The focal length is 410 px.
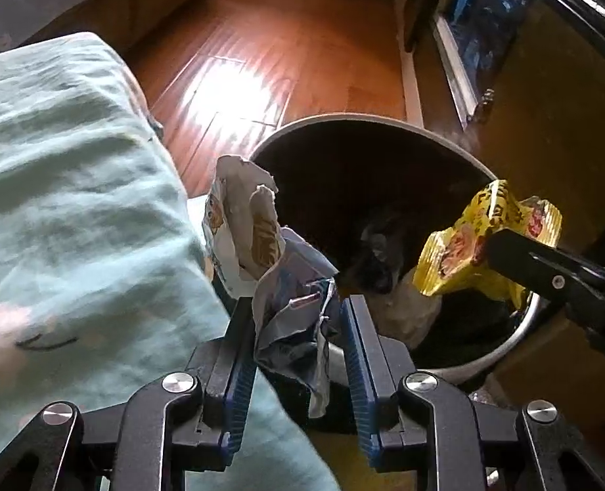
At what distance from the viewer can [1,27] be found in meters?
0.46

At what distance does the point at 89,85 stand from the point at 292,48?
123.3 centimetres

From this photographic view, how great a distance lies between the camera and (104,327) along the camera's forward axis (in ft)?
0.47

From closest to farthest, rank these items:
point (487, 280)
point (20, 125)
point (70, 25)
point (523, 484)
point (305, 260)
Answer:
point (523, 484)
point (305, 260)
point (487, 280)
point (20, 125)
point (70, 25)

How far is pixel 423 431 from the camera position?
0.07 m

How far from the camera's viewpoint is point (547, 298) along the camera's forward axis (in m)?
0.13

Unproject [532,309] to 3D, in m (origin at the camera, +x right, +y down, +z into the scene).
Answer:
(0.132, 0.040, 0.207)

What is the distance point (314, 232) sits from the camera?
1.099ft

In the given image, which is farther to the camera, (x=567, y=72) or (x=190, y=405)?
(x=567, y=72)

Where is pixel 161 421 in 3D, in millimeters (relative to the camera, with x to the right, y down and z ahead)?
(-27, 34, 70)

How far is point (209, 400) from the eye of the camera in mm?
79

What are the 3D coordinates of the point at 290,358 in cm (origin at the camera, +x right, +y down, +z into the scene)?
(-0.3, 3.1, 10.8)

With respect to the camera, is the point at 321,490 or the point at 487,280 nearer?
the point at 321,490

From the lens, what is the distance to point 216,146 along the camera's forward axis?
3.045ft

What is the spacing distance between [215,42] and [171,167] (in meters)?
1.20

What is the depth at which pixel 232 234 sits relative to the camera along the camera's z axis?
103 millimetres

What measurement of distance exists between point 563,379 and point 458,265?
283 mm

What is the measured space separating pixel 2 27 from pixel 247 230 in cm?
69.3

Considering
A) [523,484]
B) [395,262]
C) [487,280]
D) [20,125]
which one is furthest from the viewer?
[395,262]

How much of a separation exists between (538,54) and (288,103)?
792 mm

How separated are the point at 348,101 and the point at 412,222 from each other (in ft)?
2.99

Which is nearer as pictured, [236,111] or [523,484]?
[523,484]

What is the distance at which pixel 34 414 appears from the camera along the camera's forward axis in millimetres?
119
